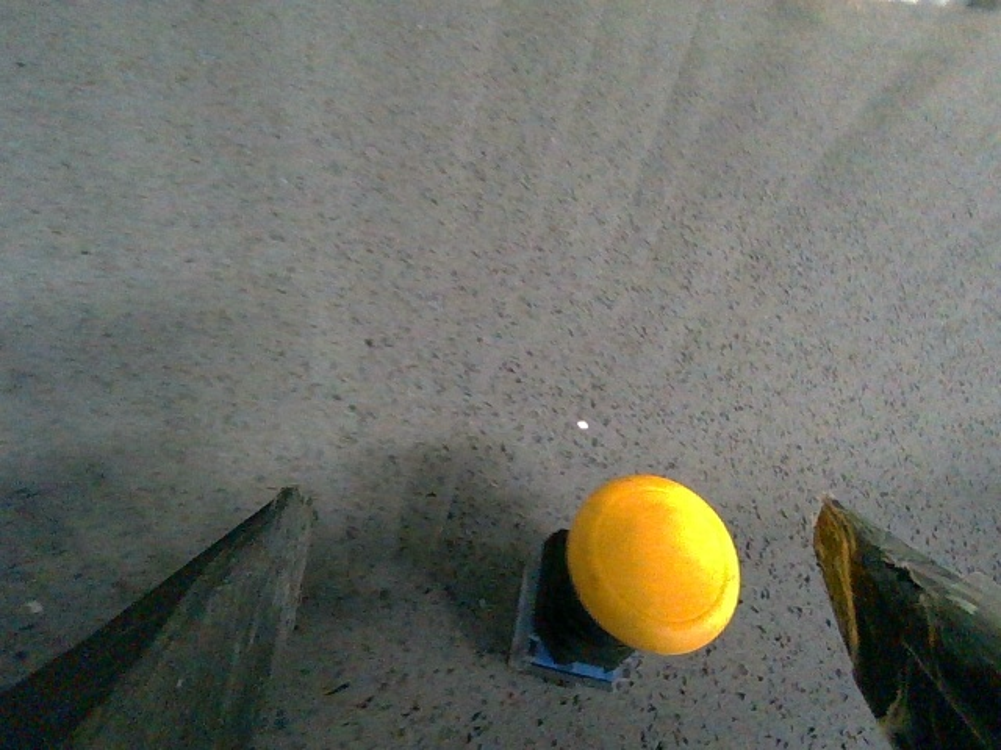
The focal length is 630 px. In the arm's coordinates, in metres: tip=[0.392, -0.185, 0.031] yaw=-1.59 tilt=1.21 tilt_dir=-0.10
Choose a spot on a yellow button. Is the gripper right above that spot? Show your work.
Yellow button: at (652, 564)
Where the gripper would land: (450, 669)
Error right in the picture ≈ 0.029 m
Error up in the picture ≈ 0.006 m
Picture right, in the arm's axes = (cos(yaw), sin(yaw)) = (cos(-1.59), sin(-1.59)) = (-0.019, -1.000)
Picture up, in the arm's axes = (-sin(yaw), cos(yaw)) = (1.000, -0.019)
Move = error right × picture right + error up × picture up = 0.029 × (-0.019, -1.000) + 0.006 × (1.000, -0.019) = (0.005, -0.029) m
Goal = tip + move = (0.392, -0.185) + (0.005, -0.029) = (0.397, -0.214) m
Distance to move = √(0.005² + (-0.029)²) = 0.029 m
Lined up (within 0.02 m)? 0.029 ≥ 0.02, so no
